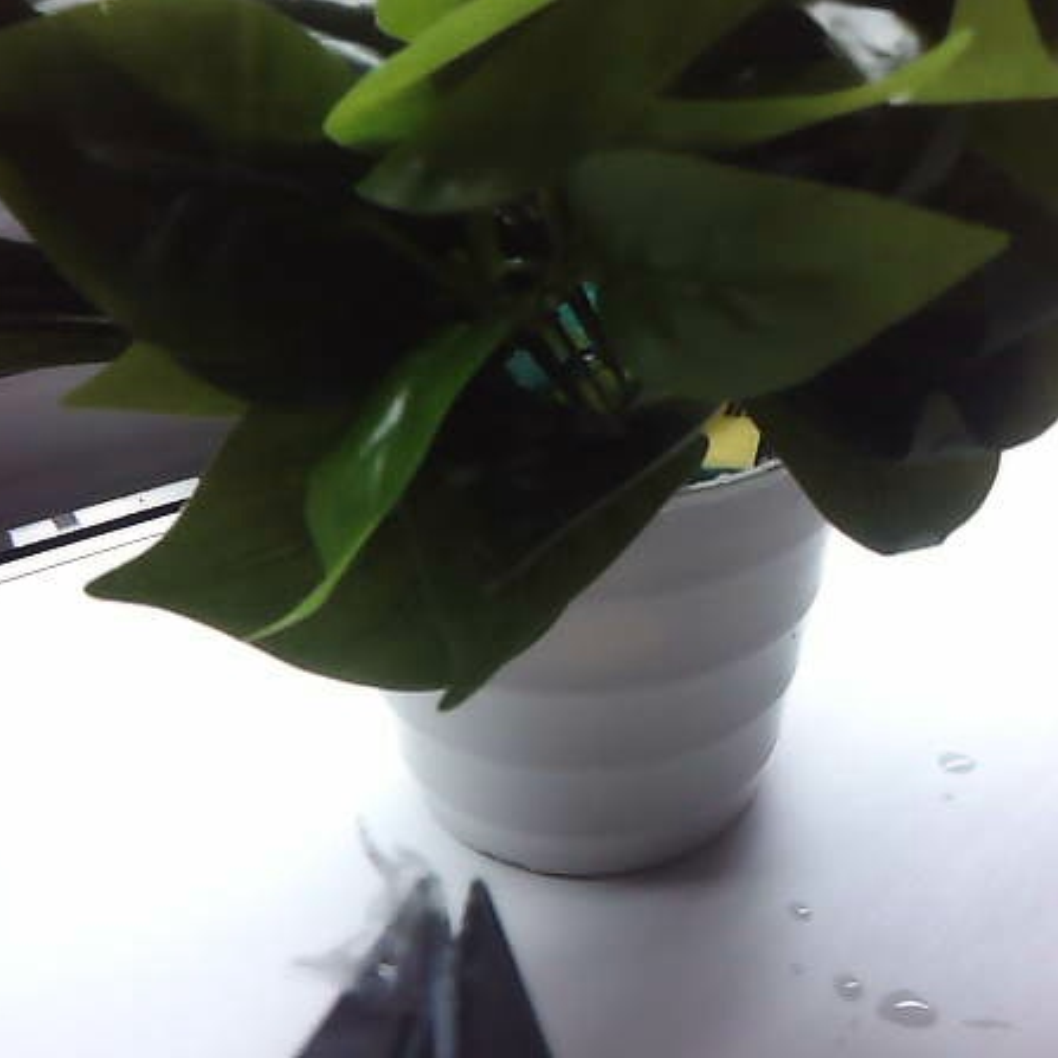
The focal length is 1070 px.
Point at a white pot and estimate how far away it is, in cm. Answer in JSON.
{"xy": [626, 659], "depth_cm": 25.8}
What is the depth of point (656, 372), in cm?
13.4
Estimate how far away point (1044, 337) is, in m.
0.161
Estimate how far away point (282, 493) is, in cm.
17.3
